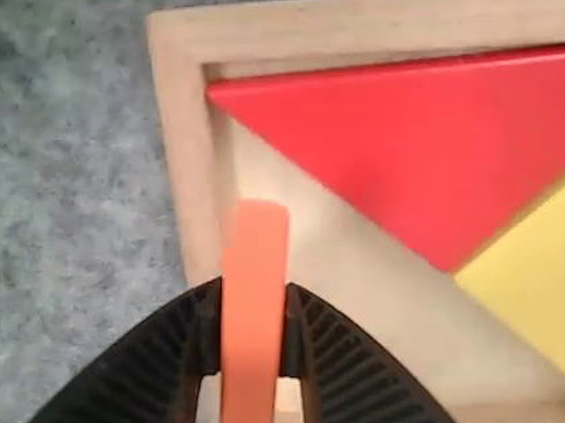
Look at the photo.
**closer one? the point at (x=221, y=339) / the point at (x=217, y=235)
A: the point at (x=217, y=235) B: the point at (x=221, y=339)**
B: the point at (x=221, y=339)

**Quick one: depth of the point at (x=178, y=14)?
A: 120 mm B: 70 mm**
A: 120 mm

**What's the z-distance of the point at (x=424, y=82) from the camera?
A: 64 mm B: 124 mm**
B: 124 mm

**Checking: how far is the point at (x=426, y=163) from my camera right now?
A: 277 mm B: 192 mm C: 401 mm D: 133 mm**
D: 133 mm

